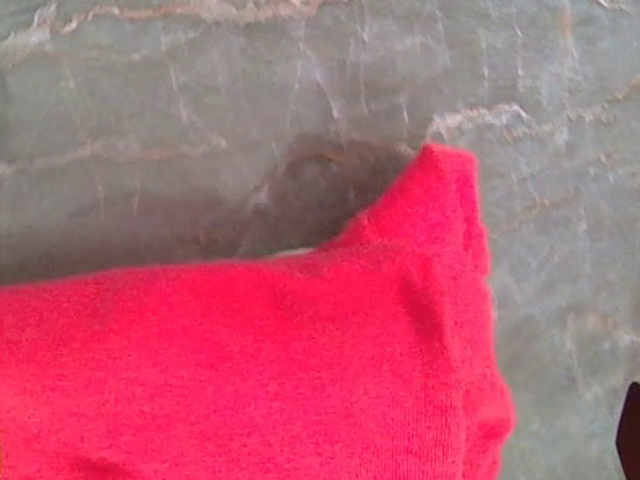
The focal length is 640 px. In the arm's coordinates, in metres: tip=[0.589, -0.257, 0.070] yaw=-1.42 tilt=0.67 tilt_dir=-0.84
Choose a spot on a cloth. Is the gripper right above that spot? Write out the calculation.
Cloth: at (300, 411)
Going straight down, the gripper lands at: (263, 385)
Gap right in the picture: about 0.006 m
Gap up in the picture: about -0.005 m
Picture right, in the arm's axes = (cos(yaw), sin(yaw)) = (cos(-1.42), sin(-1.42)) = (0.150, -0.989)
Picture up, in the arm's axes = (-sin(yaw), cos(yaw)) = (0.989, 0.150)
Move = gap right * picture right + gap up * picture up = 0.006 * (0.150, -0.989) + (-0.005) * (0.989, 0.150) = (-0.004, -0.007) m
Goal = tip + move = (0.589, -0.257) + (-0.004, -0.007) = (0.585, -0.264) m
Length of the move = sqrt((-0.004)^2 + (-0.007)^2) = 0.008 m
Lined up (within 0.02 m)? 0.008 < 0.02, so yes
